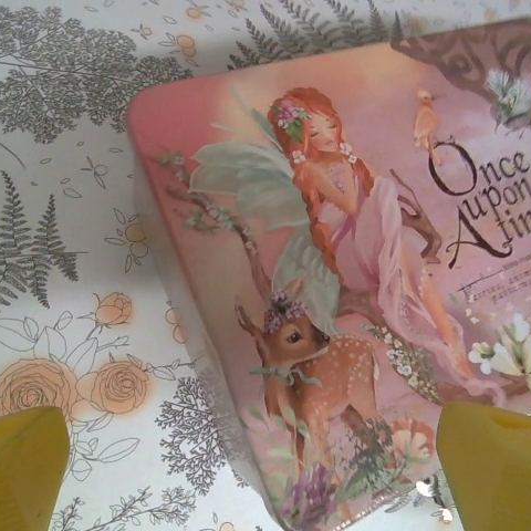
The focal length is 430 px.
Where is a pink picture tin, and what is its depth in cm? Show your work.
Location: (368, 215)
Edges: (346, 50), (426, 475)
Size in the image = √((426 − 346)² + (475 − 50)²) = 432 px
True size ≈ 18.2 cm
Distance = focal length × true size / size in the image = 430 × 18.2 / 432 = 18.1 cm
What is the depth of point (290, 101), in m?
0.18
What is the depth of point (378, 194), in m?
0.18
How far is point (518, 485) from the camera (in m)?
0.07
